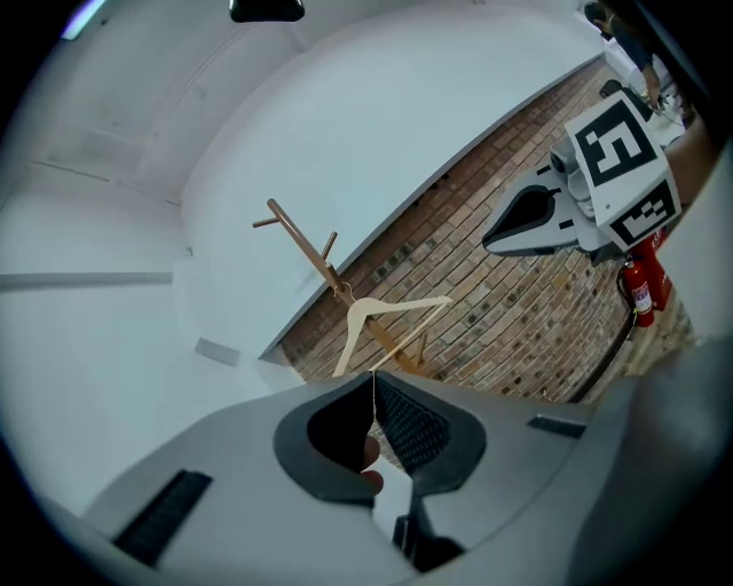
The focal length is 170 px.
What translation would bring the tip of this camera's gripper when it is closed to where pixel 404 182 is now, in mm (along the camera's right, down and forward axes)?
(120, -429, 425)

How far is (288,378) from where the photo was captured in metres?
0.78

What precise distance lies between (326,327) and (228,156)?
123.6cm

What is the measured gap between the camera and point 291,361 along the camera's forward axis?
855 millimetres

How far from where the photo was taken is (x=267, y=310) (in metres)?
0.70

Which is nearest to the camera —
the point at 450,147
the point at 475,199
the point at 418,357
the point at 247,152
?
the point at 418,357

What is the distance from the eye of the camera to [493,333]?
613mm

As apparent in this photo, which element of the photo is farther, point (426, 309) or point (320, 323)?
point (320, 323)

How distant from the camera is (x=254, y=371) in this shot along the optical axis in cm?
68.9

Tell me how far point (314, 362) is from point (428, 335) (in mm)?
568

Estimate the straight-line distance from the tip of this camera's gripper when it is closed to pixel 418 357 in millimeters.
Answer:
344

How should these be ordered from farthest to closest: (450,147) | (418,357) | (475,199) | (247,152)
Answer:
1. (247,152)
2. (475,199)
3. (450,147)
4. (418,357)

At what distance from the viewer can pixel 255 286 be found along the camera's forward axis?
27.80 inches

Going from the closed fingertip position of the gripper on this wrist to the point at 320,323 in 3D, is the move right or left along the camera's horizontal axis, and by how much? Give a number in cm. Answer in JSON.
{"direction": "left", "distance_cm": 23.3}

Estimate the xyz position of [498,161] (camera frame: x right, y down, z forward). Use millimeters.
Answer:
(584, -576, 552)

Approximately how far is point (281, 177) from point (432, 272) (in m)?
0.78

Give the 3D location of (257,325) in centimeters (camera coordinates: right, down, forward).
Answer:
(-51.8, 16.4, 72.2)

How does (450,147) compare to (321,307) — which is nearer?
(450,147)

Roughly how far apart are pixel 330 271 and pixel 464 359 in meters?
0.65

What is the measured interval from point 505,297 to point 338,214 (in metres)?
0.73

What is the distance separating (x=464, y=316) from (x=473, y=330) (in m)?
0.07

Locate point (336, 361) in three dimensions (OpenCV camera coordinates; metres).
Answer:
(-0.151, 0.338, 0.787)

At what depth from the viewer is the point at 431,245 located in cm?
65.8

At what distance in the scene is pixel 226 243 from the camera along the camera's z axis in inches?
29.39

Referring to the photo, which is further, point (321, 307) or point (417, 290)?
point (321, 307)

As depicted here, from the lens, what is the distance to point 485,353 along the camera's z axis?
0.62 meters

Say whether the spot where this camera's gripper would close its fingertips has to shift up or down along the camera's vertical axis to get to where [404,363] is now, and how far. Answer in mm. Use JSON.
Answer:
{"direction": "down", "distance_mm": 127}
